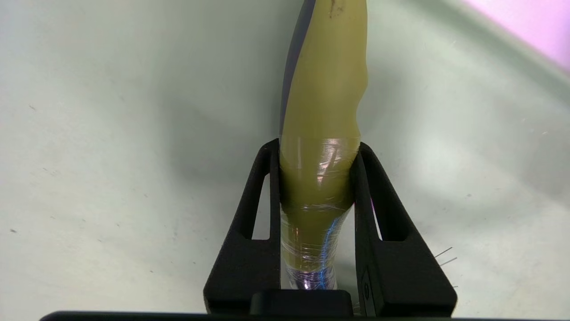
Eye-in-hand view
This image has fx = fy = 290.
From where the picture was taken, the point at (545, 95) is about 13.3 cm away.
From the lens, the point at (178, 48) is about 12.9 cm away.
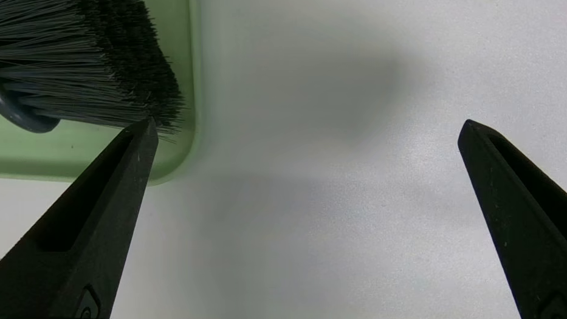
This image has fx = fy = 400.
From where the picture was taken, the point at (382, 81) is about 18.2 cm away.
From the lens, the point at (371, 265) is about 20.5 cm away.
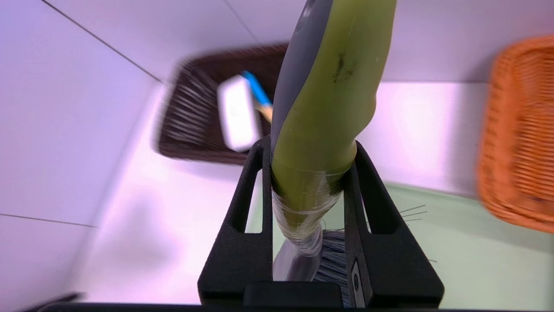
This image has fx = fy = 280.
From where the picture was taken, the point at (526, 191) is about 30.9 cm away.
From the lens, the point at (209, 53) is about 53.0 cm away.
